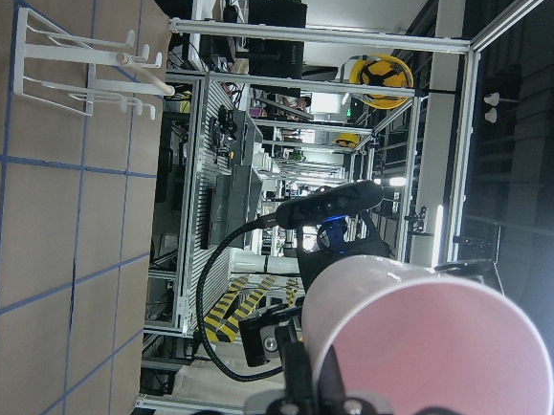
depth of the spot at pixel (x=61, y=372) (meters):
0.90
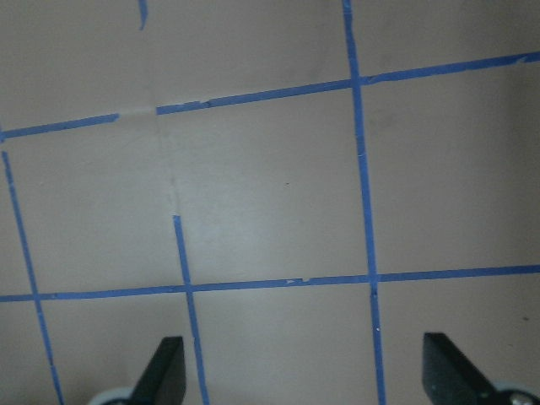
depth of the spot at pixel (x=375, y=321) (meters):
0.50
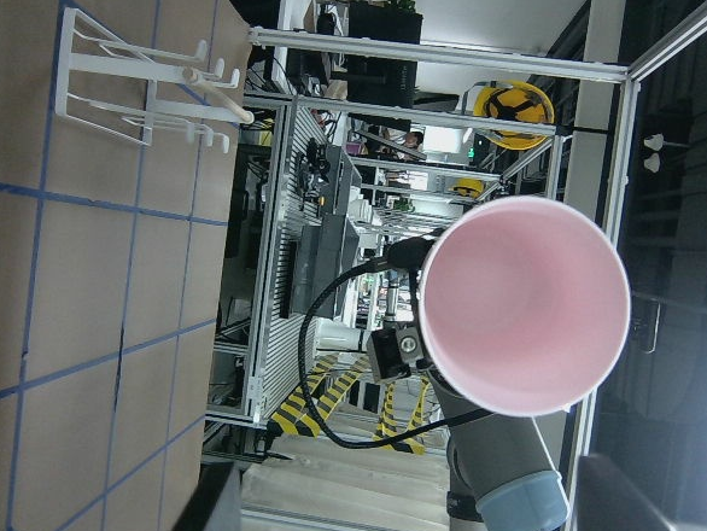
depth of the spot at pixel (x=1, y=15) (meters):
0.54
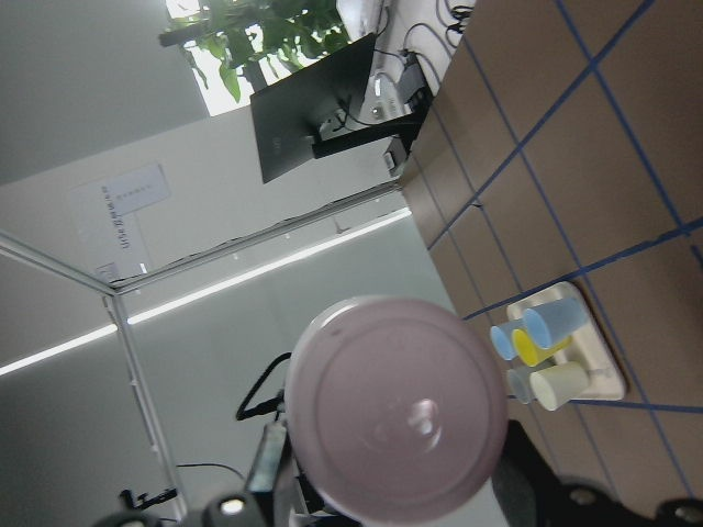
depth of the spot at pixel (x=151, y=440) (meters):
1.38
